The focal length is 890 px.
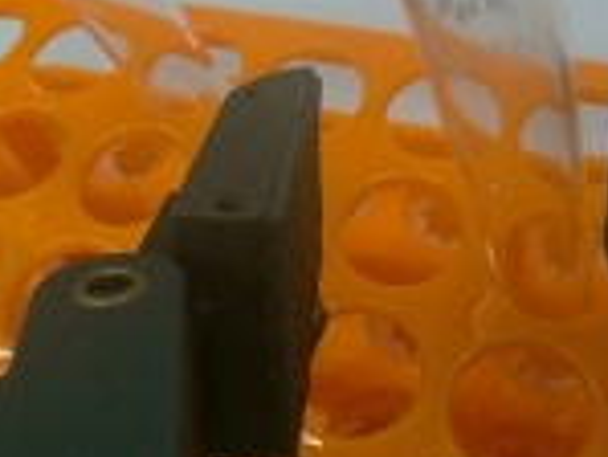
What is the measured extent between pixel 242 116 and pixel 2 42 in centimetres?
10.5

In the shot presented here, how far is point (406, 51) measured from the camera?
0.491ft

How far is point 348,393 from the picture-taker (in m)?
0.122

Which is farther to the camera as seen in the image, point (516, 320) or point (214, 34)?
point (214, 34)

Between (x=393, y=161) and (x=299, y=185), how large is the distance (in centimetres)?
5.4

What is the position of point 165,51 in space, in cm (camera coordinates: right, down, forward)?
(-2.2, -2.9, 14.5)

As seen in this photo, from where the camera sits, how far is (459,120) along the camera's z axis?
93mm

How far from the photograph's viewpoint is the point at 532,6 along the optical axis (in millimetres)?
78

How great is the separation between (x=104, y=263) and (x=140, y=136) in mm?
77

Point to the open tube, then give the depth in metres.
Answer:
(479, 38), 0.081 metres

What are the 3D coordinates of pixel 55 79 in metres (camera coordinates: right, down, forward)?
(-0.044, -0.027, 0.164)

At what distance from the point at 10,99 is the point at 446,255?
8.3 cm

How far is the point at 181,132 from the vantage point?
14.9 cm

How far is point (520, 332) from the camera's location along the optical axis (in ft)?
0.391

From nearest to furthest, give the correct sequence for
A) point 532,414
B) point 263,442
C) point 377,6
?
1. point 263,442
2. point 532,414
3. point 377,6

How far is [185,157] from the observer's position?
5.75 inches

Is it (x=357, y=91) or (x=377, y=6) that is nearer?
(x=357, y=91)

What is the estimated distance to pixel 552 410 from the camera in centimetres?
11.5
